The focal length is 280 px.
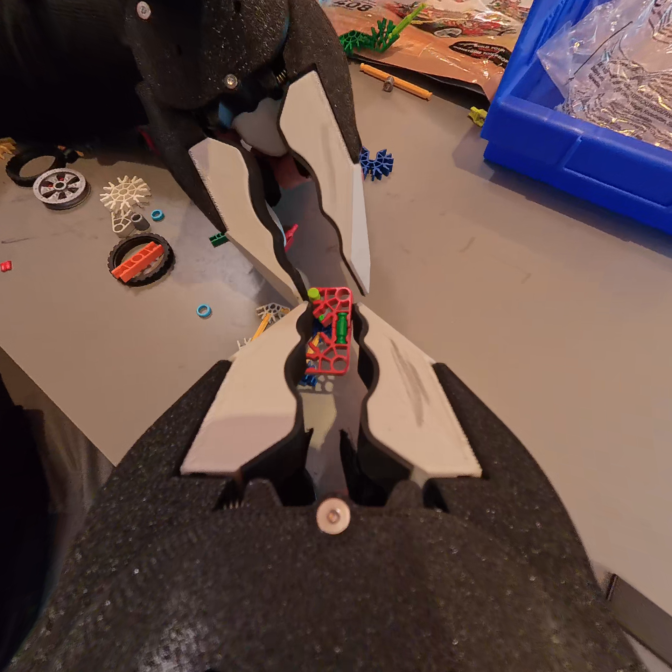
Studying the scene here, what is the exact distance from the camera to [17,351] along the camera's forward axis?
0.624 ft

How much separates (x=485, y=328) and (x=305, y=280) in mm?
131

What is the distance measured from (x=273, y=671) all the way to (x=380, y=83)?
40.8 centimetres

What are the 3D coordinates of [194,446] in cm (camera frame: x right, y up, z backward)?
(-3.4, -2.6, -6.7)

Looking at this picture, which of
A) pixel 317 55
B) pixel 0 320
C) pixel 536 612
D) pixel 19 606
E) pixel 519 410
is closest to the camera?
pixel 536 612

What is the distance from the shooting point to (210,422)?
7.3 cm

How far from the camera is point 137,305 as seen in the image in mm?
202

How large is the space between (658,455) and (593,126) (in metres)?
0.211

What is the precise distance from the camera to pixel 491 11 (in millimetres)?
331

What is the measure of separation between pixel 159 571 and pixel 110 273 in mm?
236

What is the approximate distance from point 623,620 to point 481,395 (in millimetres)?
114

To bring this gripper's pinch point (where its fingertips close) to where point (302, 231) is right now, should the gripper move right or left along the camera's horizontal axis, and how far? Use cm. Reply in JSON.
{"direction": "left", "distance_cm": 2.7}

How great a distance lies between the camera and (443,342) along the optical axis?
18.9 centimetres

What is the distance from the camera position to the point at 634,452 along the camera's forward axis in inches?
6.36

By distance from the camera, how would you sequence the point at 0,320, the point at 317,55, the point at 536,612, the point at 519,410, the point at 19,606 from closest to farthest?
the point at 536,612, the point at 317,55, the point at 519,410, the point at 0,320, the point at 19,606

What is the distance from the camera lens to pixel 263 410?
7.7 centimetres

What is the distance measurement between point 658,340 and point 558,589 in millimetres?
229

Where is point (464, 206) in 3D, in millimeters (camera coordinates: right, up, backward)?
(106, 107, -233)

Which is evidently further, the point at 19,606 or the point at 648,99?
the point at 19,606

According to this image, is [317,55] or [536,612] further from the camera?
[317,55]

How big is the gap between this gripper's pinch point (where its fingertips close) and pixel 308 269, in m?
0.072

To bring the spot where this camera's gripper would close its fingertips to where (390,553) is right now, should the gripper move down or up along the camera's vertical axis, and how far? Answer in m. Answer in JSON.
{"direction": "down", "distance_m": 0.051}

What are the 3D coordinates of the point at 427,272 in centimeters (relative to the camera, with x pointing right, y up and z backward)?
(6.8, 4.7, -20.9)

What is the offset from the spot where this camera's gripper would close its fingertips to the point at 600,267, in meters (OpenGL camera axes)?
(0.195, 0.036, -0.056)

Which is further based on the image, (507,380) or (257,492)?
(507,380)

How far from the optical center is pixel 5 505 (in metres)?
0.234

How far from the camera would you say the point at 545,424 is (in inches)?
6.62
